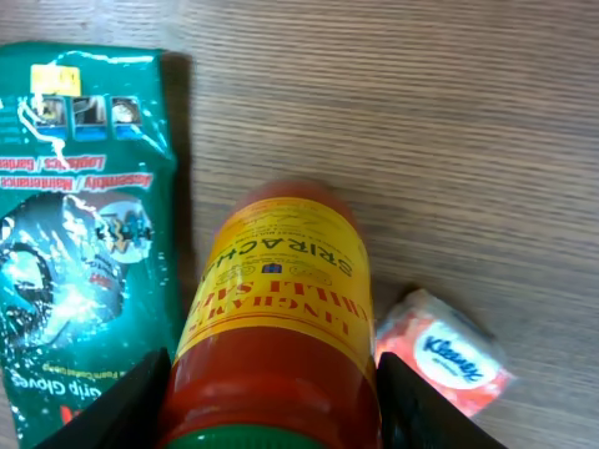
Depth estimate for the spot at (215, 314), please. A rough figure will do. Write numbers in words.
ninety-one millimetres

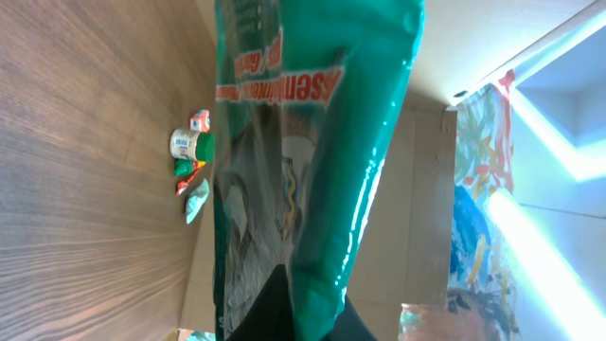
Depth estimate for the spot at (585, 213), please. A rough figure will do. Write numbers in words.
one thousand seven hundred ninety millimetres

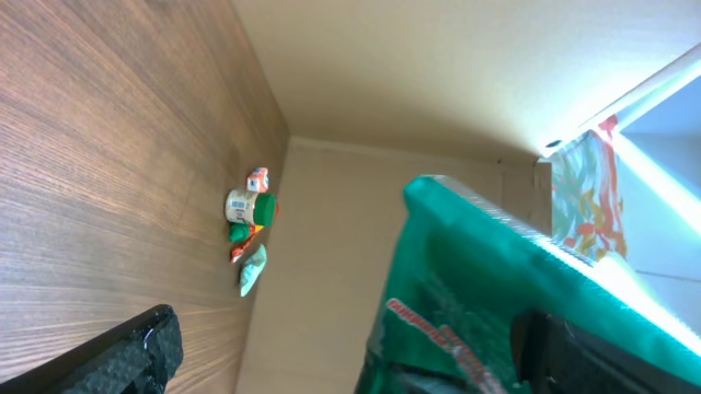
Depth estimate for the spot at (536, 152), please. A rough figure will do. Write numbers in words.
eight hundred eighty-nine millimetres

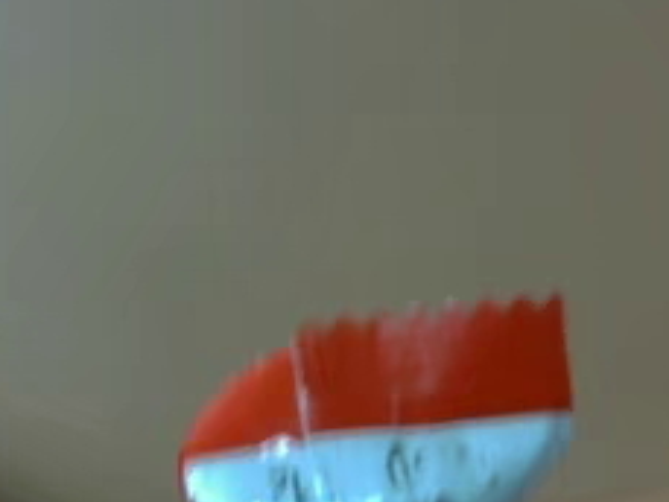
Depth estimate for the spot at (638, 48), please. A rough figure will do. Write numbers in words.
three hundred eleven millimetres

